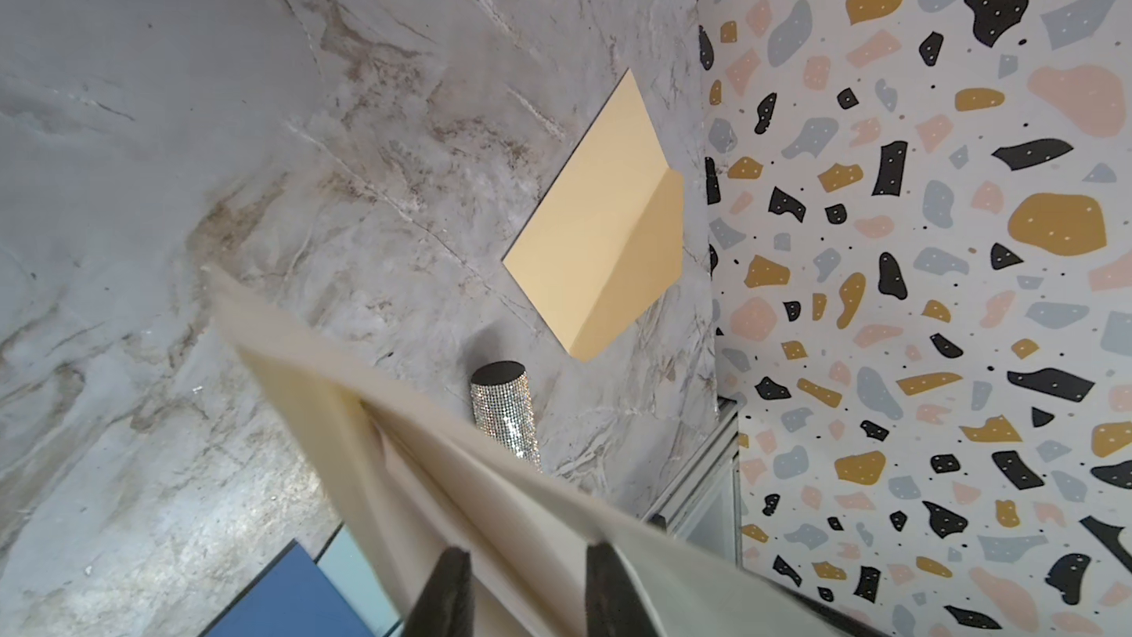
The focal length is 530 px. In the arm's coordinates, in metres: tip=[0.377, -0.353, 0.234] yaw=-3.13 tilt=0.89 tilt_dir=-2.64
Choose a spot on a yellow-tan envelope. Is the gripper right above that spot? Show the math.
Yellow-tan envelope: pixel (594, 224)
Where the gripper would land: (182, 361)
Error right in the picture: about 0.305 m
Error up in the picture: about 0.056 m
Picture right, in the arm's axes = (cos(yaw), sin(yaw)) = (cos(-3.13), sin(-3.13)) = (-1.000, -0.012)
Picture up, in the arm's axes = (-sin(yaw), cos(yaw)) = (0.012, -1.000)
Move = error right * picture right + error up * picture up = 0.305 * (-1.000, -0.012) + 0.056 * (0.012, -1.000) = (-0.304, -0.060) m
Goal = tip + move = (0.377, -0.353) + (-0.304, -0.060) = (0.073, -0.413) m
Length of the move = sqrt((-0.304)^2 + (-0.060)^2) = 0.310 m
Lined up (within 0.02 m)? 0.310 >= 0.02, so no
